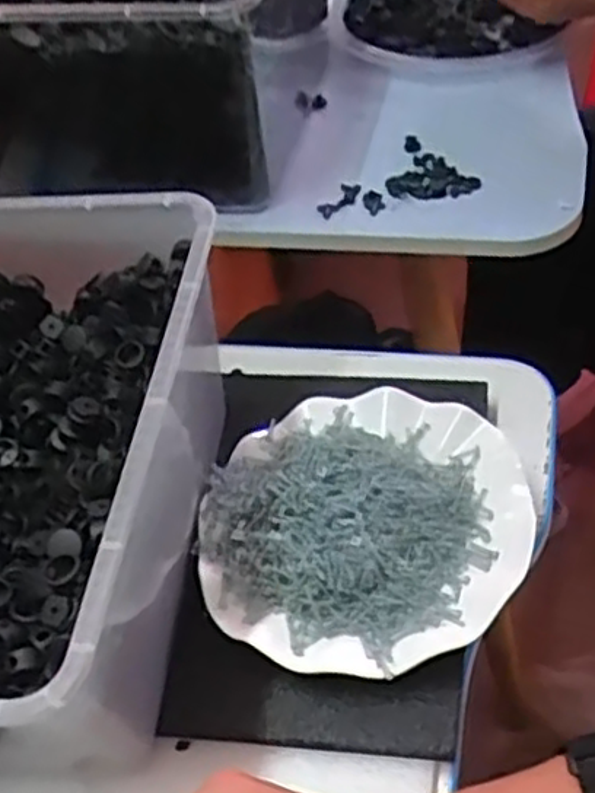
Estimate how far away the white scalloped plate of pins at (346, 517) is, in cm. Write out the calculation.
Opposite edges: (197, 530), (536, 530)
True size ≈ 19.4 cm
Apparent size = 536 - 197 = 339 px
Focal length ≈ 890 px
Distance = focal length · true size / apparent size = 890 · 19.4 / 339 = 50.9 cm
